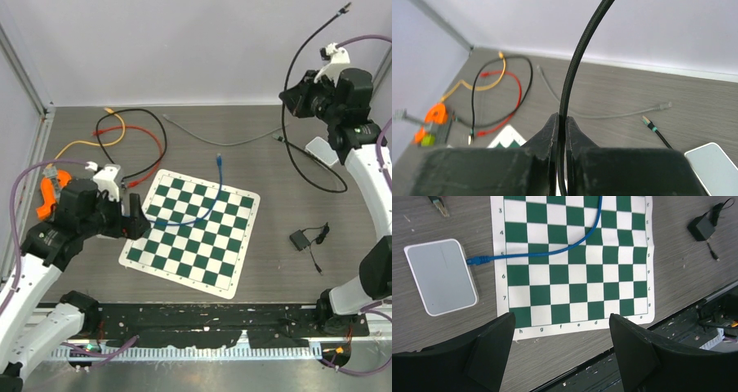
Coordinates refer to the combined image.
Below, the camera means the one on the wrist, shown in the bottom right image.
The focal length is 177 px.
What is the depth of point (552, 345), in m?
0.330
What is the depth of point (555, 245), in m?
0.326
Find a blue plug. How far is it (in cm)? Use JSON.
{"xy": [478, 260], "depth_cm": 27.4}
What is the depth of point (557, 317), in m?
0.331
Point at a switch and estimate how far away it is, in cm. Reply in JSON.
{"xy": [440, 277], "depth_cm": 25.3}
